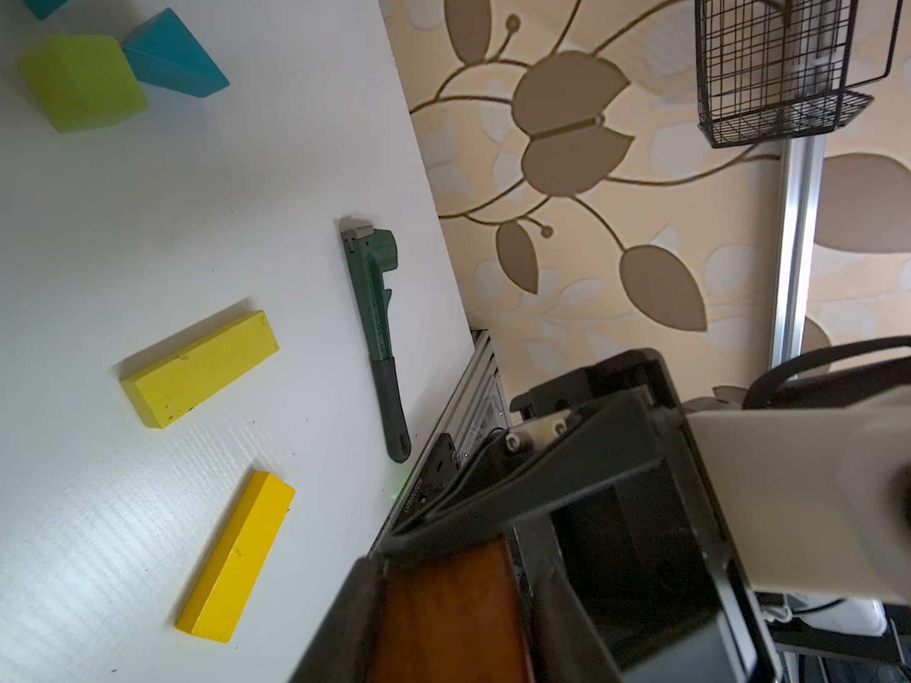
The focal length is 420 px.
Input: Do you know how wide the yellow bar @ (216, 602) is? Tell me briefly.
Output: Roughly 0.032 m.
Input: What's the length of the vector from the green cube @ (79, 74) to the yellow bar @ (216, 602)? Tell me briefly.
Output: Around 0.263 m, point to point.
